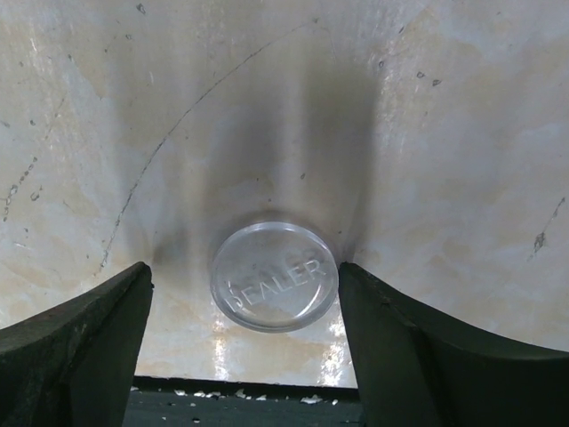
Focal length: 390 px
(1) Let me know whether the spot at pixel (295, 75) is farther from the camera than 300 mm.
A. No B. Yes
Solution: A. No
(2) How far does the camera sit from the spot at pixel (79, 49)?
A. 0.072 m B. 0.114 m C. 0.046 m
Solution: B. 0.114 m
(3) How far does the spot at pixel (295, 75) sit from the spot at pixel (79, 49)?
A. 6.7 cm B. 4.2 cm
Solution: A. 6.7 cm
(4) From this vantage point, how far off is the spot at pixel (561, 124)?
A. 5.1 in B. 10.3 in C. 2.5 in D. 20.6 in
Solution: A. 5.1 in
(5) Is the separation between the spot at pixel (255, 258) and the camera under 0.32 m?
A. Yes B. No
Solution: A. Yes
